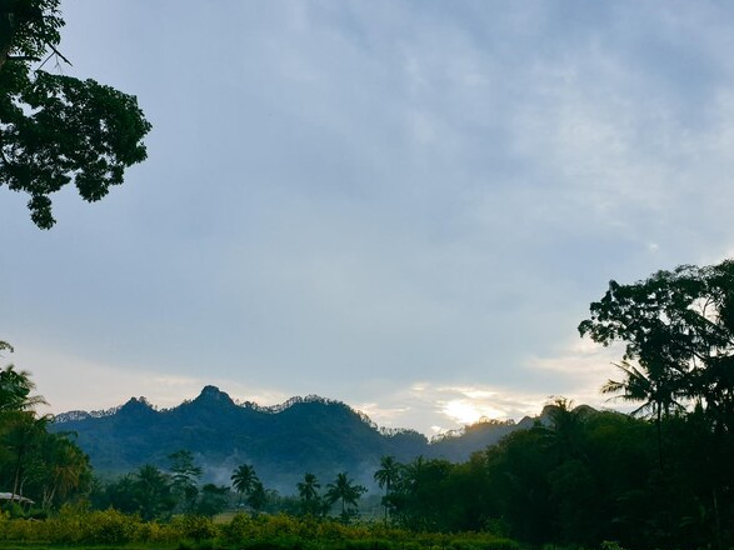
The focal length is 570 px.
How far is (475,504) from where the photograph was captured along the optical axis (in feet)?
189

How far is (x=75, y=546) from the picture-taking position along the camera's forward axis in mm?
24475

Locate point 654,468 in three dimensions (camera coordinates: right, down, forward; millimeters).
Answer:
(17560, 11785, 34998)

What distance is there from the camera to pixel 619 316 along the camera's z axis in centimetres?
3458

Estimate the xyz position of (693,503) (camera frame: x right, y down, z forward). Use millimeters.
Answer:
(17377, 12141, 30535)

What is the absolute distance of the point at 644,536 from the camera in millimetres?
33301

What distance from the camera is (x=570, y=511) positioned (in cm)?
3901

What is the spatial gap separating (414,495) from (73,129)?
72.8m

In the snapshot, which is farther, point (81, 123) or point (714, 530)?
point (714, 530)

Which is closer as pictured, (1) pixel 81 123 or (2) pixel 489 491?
(1) pixel 81 123

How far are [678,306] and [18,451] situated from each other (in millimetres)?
57503

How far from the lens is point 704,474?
29.9m

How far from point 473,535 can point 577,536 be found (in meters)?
7.01

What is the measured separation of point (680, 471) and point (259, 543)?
2903 centimetres

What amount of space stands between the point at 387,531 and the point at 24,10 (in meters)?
29.4

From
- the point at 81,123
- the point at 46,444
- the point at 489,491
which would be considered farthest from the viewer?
the point at 46,444

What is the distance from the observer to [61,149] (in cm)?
1189

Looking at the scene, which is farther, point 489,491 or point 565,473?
point 489,491

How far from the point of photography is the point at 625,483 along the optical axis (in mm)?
36430

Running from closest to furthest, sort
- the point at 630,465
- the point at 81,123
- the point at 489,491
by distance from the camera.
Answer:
1. the point at 81,123
2. the point at 630,465
3. the point at 489,491

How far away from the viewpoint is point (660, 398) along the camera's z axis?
32.9m

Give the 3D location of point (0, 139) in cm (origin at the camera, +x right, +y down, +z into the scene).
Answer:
(-736, -273, 1151)

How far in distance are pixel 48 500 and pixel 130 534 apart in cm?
4831
